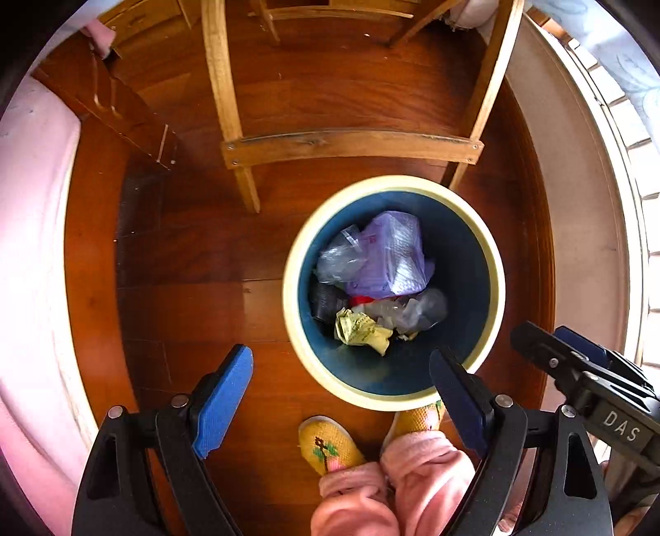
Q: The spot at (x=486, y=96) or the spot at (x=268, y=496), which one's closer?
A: spot at (x=486, y=96)
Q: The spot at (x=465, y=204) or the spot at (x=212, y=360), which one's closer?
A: spot at (x=465, y=204)
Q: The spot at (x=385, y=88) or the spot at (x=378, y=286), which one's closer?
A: spot at (x=378, y=286)
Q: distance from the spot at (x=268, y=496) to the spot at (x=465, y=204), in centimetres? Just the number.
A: 73.9
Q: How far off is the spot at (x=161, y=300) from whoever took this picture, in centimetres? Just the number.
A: 43.0
